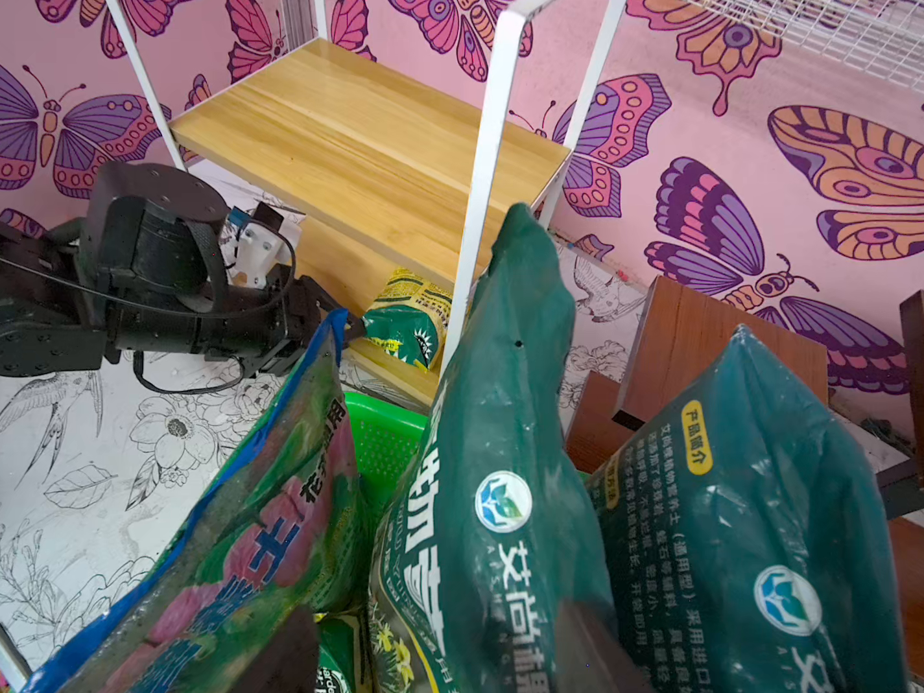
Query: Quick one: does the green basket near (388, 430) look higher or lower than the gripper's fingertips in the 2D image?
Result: The green basket near (388, 430) is higher in the 2D image.
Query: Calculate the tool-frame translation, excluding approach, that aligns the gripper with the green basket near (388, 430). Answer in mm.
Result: Move the gripper 49 mm to the left and 123 mm down.
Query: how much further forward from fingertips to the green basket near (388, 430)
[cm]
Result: 27.0 cm.
